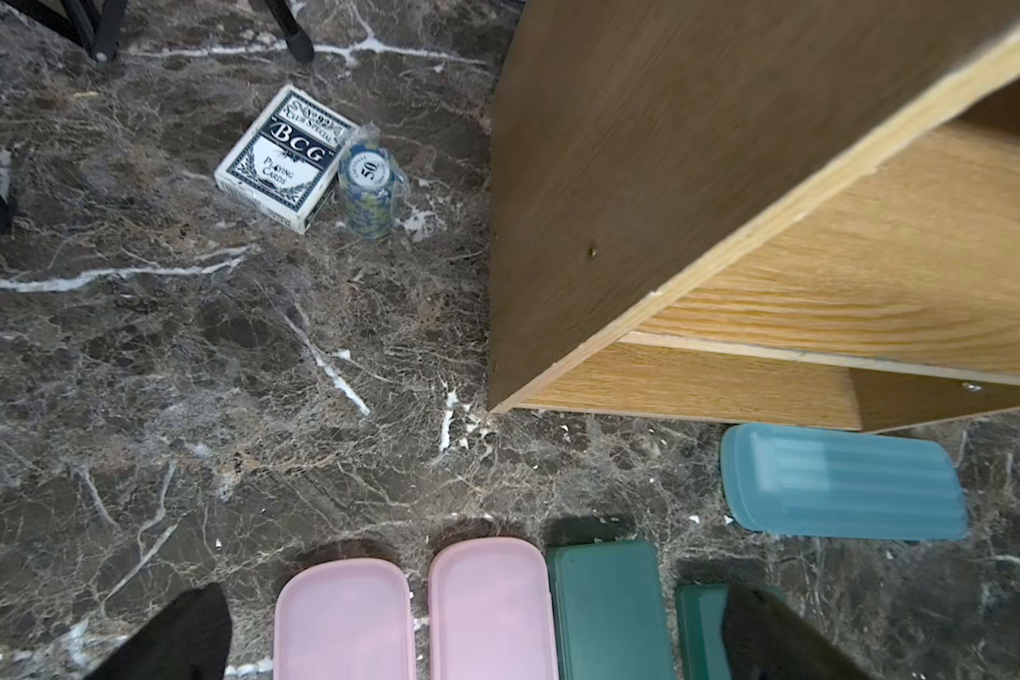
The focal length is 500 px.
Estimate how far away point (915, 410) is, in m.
0.372
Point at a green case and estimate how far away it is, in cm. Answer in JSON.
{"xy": [608, 597], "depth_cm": 30.9}
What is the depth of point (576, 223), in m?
0.233
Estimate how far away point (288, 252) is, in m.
0.356
